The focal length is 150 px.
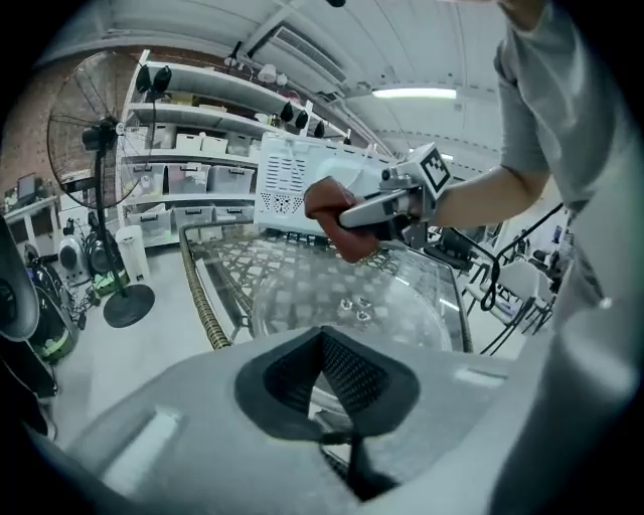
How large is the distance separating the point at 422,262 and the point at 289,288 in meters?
0.46

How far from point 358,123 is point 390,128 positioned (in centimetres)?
110.3

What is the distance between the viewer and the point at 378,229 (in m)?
0.23

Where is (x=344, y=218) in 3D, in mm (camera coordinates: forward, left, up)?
(200, -32, 48)

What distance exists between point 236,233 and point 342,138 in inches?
107.30

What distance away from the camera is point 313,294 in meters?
0.22

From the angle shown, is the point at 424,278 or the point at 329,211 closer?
the point at 329,211

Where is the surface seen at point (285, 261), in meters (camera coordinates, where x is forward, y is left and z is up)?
(0.311, 0.074, -0.014)

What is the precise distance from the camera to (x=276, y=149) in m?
0.31

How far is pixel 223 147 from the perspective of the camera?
3.717ft

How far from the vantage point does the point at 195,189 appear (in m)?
1.16

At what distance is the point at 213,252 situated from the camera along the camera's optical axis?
275 mm

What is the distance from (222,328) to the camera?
0.450 ft

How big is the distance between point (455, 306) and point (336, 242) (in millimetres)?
299

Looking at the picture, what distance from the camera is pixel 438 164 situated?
0.17m

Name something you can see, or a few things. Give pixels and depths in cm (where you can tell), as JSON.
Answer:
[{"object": "standing fan", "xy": [101, 142]}, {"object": "plate", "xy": [347, 302]}, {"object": "cloth", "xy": [350, 242], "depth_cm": 20.9}]

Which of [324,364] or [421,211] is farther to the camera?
[421,211]

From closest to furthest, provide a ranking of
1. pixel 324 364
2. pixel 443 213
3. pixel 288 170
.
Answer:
1. pixel 324 364
2. pixel 443 213
3. pixel 288 170
